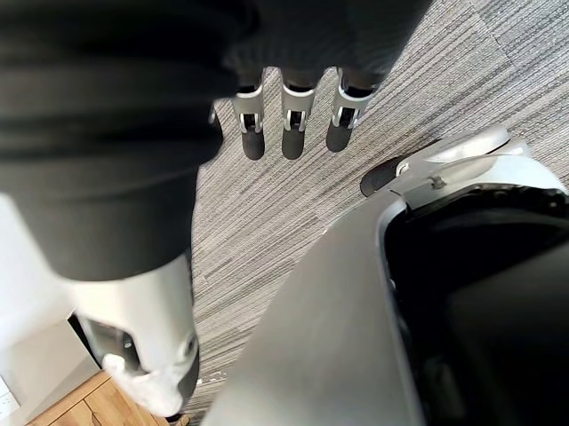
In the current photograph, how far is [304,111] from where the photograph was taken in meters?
0.155

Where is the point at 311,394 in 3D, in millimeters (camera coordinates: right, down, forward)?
(9, 43, 68)

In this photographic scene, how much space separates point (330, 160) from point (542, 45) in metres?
0.377

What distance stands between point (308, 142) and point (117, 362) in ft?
1.823

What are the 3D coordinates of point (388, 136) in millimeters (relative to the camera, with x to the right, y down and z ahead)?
(214, -169, 518)

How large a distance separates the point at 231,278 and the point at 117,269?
0.754 meters

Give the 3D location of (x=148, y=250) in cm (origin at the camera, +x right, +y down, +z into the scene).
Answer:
(-3.0, 0.6, 6.2)

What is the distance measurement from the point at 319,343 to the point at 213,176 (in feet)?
2.207

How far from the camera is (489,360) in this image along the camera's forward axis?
0.076 meters

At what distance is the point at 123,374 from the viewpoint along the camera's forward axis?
0.078m

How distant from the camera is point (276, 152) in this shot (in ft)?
2.013

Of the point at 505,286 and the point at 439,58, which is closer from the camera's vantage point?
the point at 505,286

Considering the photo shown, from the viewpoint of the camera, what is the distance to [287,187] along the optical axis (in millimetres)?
628

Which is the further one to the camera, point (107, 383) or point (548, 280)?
point (107, 383)

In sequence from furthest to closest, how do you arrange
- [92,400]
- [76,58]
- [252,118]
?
[92,400]
[252,118]
[76,58]

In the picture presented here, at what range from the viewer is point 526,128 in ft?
1.470

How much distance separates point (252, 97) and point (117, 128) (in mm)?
104

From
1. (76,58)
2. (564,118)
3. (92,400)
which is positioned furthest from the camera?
(92,400)

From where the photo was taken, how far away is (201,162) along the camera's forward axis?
0.061 m

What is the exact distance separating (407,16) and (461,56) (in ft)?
1.729

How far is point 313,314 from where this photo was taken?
8.9 centimetres

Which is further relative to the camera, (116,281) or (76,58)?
(116,281)

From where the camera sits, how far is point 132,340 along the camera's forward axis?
0.072 meters
